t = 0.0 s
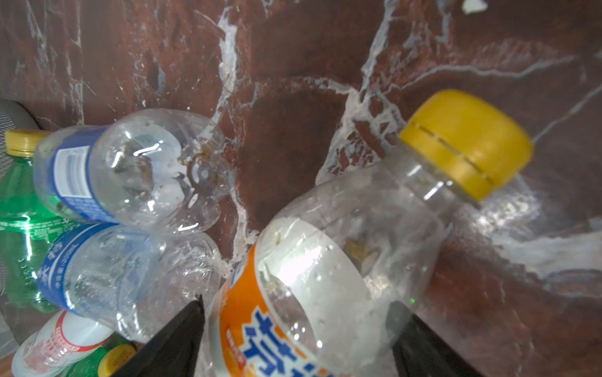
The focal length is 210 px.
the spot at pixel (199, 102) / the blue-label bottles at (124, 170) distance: 6.5 centimetres
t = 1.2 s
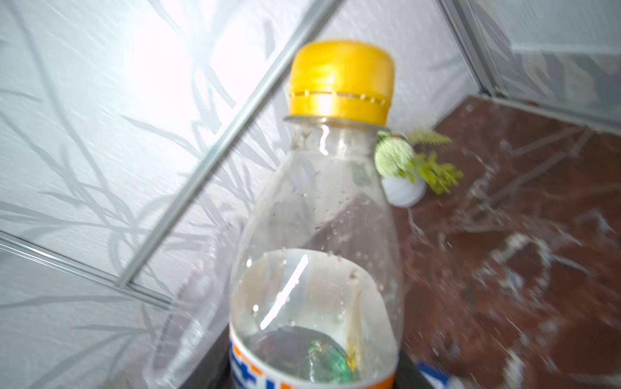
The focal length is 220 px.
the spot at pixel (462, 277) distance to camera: 34.1 centimetres
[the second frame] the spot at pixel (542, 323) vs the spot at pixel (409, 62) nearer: The spot at pixel (542, 323)
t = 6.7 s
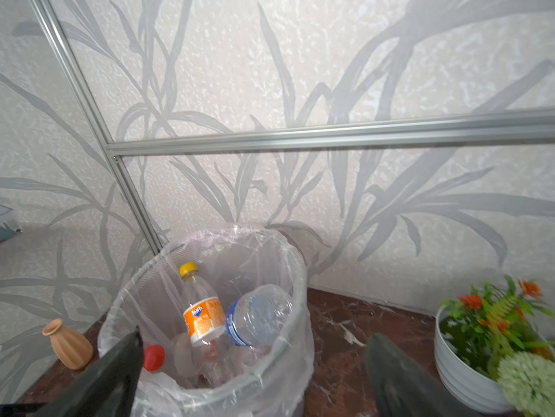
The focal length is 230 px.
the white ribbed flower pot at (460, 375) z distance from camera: 37.6 centimetres
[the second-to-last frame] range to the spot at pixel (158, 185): 62.3 centimetres
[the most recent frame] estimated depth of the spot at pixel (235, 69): 46.0 centimetres
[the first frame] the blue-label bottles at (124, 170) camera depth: 9.4 centimetres
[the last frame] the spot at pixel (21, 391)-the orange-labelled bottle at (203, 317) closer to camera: The orange-labelled bottle at (203, 317)
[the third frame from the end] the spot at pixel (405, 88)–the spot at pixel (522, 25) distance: 3.8 centimetres
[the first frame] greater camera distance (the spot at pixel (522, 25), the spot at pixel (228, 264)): The spot at pixel (228, 264)
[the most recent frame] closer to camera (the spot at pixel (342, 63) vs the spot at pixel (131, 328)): The spot at pixel (131, 328)
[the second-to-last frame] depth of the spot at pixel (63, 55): 45.3 centimetres
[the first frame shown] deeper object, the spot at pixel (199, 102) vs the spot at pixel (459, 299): The spot at pixel (199, 102)
